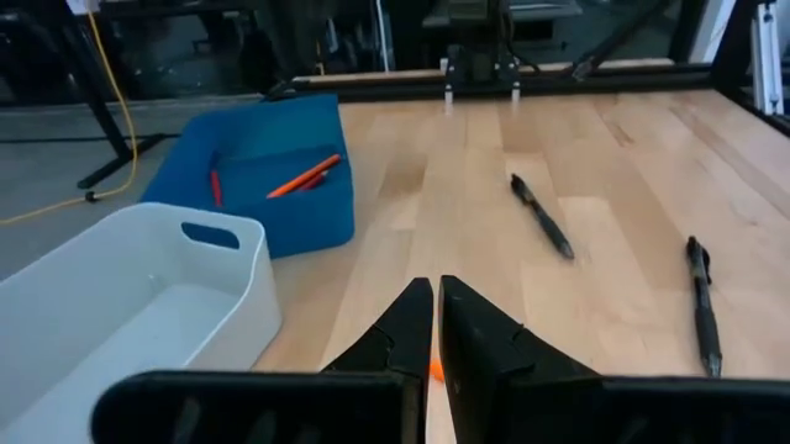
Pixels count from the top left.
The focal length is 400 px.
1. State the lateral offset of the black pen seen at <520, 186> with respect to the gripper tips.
right: 4.6 in
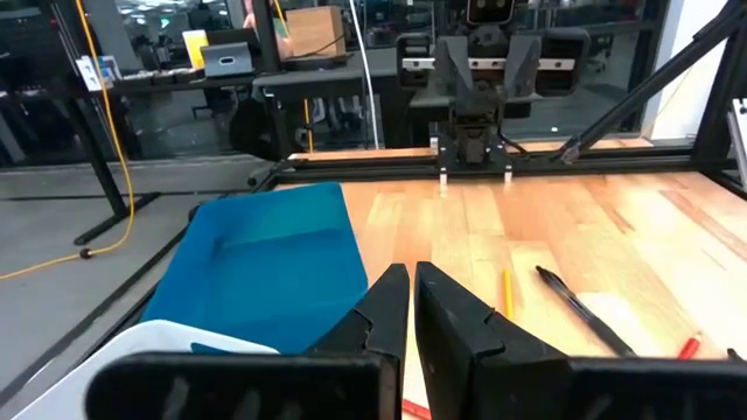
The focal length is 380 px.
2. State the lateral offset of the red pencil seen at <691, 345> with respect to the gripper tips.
right: 9.7 in
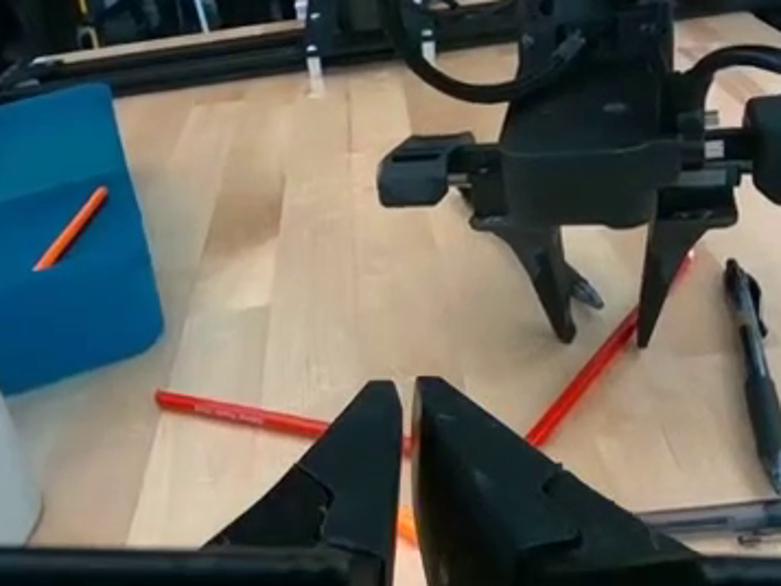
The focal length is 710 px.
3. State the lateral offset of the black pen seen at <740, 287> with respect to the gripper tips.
right: 7.0 in
